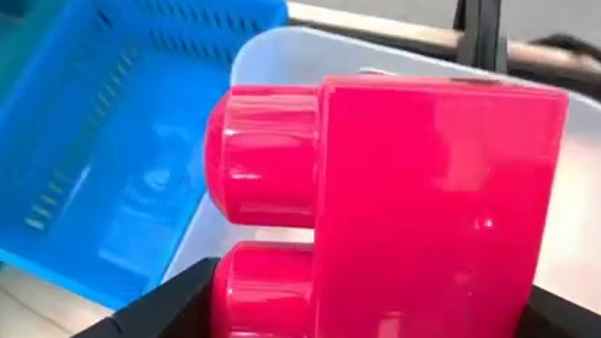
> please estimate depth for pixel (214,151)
It's about 87 mm away.
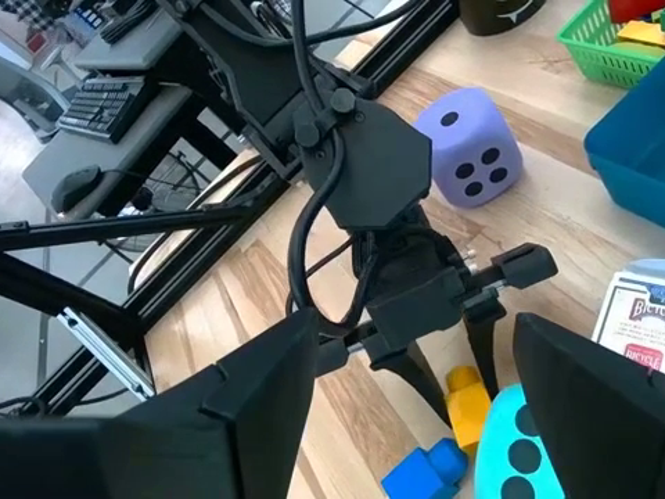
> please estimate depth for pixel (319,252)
It's about 532 mm away.
